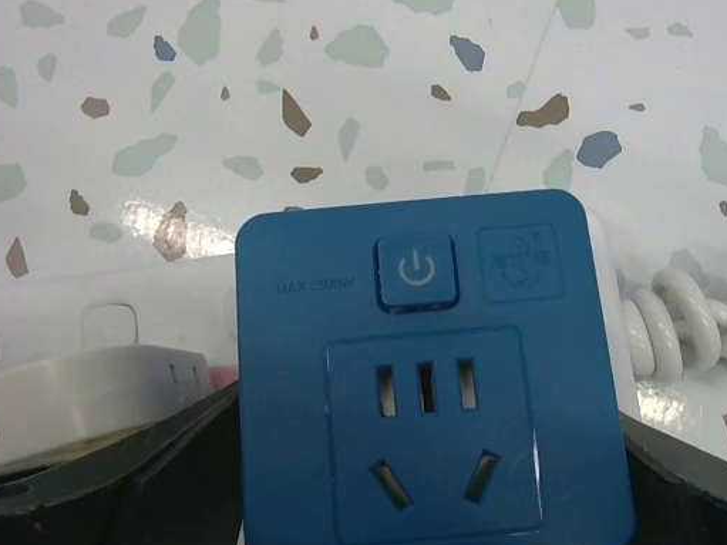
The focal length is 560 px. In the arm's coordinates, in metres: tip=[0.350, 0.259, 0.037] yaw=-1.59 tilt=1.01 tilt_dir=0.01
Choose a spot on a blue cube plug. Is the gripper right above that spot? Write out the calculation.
Blue cube plug: pixel (430, 414)
Spot straight below the gripper: (397, 390)
Gap right in the image ≈ 0.009 m
Gap up in the image ≈ -0.005 m
Image right, in the arm's axes = (cos(yaw), sin(yaw)) = (cos(-1.59), sin(-1.59)) = (-0.019, -1.000)
Image up, in the arm's axes = (-sin(yaw), cos(yaw)) = (1.000, -0.019)
Move = gap right × image right + gap up × image up = 0.009 × (-0.019, -1.000) + (-0.005) × (1.000, -0.019) = (-0.005, -0.009) m
New position = tip + move = (0.350, 0.259) + (-0.005, -0.009) = (0.345, 0.250) m
Length of the move = √((-0.005)² + (-0.009)²) = 0.010 m
Lined up (within 0.02 m)? 0.010 < 0.02, so yes
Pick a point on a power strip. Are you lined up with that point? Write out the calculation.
Power strip: pixel (44, 413)
Spot straight below the gripper: (397, 390)
Gap right in the image ≈ -0.060 m
Gap up in the image ≈ -0.005 m
Image right, in the arm's axes = (cos(yaw), sin(yaw)) = (cos(-1.59), sin(-1.59)) = (-0.019, -1.000)
Image up, in the arm's axes = (-sin(yaw), cos(yaw)) = (1.000, -0.019)
Move = gap right × image right + gap up × image up = -0.060 × (-0.019, -1.000) + (-0.005) × (1.000, -0.019) = (-0.004, 0.060) m
New position = tip + move = (0.350, 0.259) + (-0.004, 0.060) = (0.346, 0.319) m
Length of the move = √((-0.004)² + 0.060²) = 0.060 m
Lined up (within 0.02 m)? 0.060 ≥ 0.02, so no
